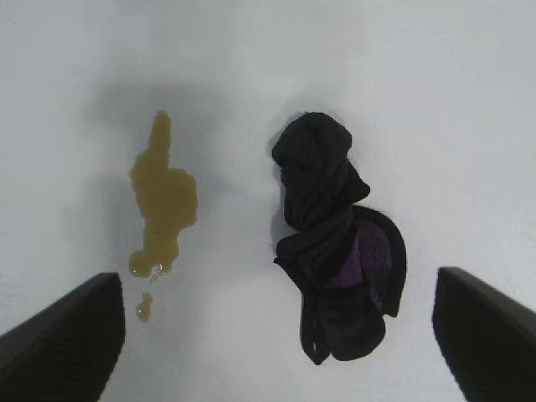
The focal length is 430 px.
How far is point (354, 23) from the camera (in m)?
0.275
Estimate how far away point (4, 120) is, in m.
0.325
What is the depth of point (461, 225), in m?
0.250
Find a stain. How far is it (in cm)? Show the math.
Position in the image: (166, 197)
Endpoints: (162, 274), (164, 111)
Size in the image = sqrt((164 - 162)**2 + (274 - 111)**2) = 163 px
True size ~ 11.1 cm
Distance = focal length * true size / size in the image = 430 * 11.1 / 163 = 29.3 cm
